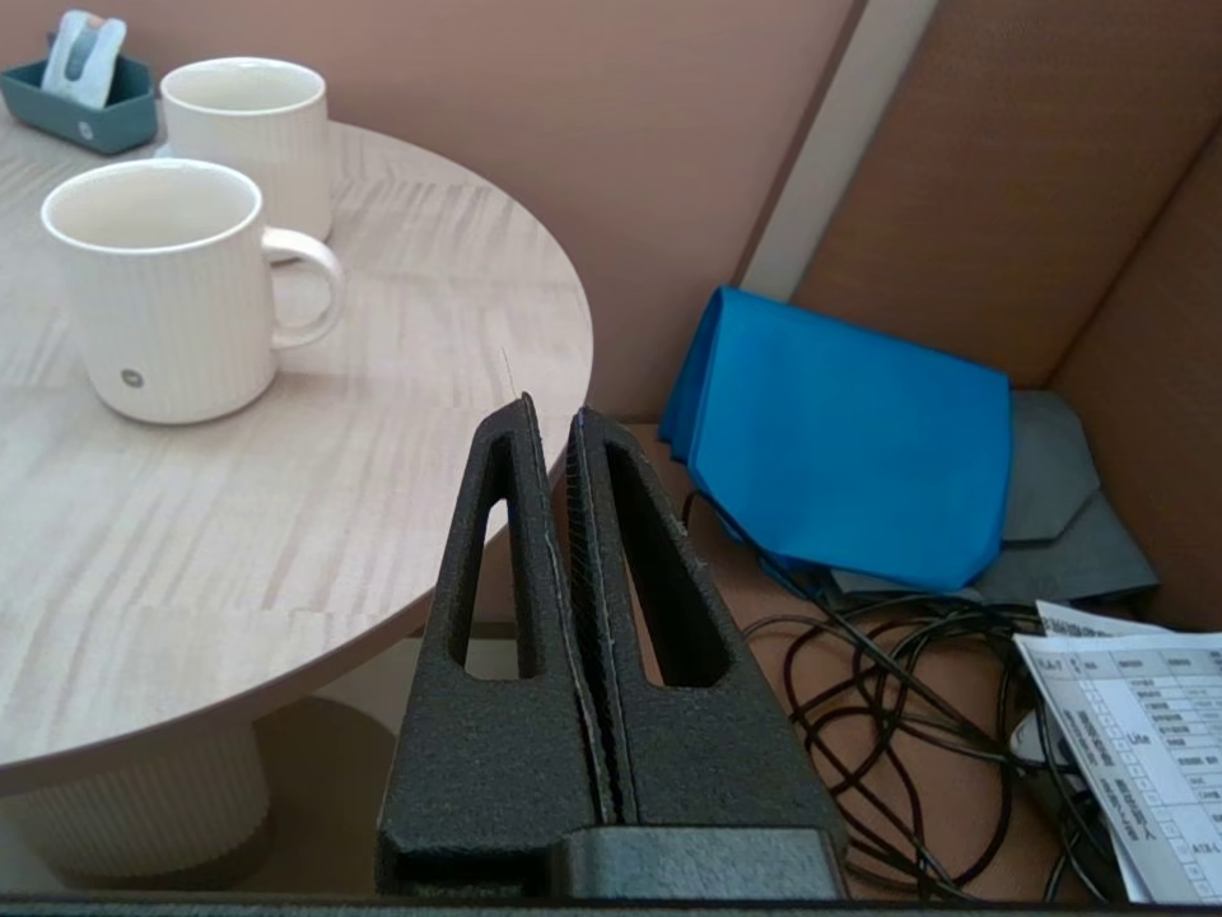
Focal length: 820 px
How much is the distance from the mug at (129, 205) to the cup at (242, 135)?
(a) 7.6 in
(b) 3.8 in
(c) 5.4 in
(b)
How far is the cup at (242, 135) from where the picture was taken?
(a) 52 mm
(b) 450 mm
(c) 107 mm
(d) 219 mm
(b)
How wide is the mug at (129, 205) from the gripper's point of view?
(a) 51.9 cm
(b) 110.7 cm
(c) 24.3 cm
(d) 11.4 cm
(d)
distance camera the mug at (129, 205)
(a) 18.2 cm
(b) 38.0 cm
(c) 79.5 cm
(b)
